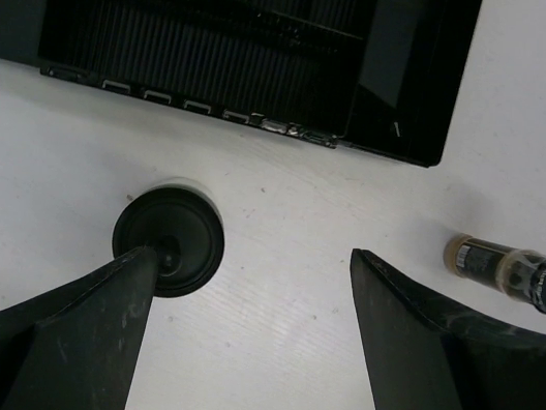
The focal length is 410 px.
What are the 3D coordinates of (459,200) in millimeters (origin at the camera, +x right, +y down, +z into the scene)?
(171, -4, 373)

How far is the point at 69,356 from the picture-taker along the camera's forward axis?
86 millimetres

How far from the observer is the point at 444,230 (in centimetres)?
37.3

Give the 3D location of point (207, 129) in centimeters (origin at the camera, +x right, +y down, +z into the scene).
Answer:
(-5.3, -6.0, 32.5)

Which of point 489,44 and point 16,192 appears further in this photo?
point 489,44

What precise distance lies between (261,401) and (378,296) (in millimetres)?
292

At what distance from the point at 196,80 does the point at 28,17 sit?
0.378 feet

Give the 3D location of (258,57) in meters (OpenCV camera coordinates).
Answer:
(-0.012, -0.115, 0.317)

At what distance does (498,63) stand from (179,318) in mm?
358

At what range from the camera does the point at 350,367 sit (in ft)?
1.217

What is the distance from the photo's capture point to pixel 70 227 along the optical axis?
31.5 centimetres

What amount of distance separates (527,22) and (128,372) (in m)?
0.423

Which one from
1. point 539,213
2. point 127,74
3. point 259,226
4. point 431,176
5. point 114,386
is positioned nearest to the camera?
point 114,386

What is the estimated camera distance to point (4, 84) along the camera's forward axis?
29.6 cm

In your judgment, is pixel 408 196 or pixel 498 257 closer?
pixel 498 257

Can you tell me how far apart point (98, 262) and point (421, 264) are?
28.1 cm

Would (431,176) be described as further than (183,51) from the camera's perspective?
Yes

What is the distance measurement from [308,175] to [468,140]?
0.499ft

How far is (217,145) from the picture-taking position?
32.8cm

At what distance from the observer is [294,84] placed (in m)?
0.324

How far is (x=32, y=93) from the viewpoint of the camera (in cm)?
30.0

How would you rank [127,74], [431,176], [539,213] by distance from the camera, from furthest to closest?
[539,213], [431,176], [127,74]

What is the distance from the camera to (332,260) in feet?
1.171
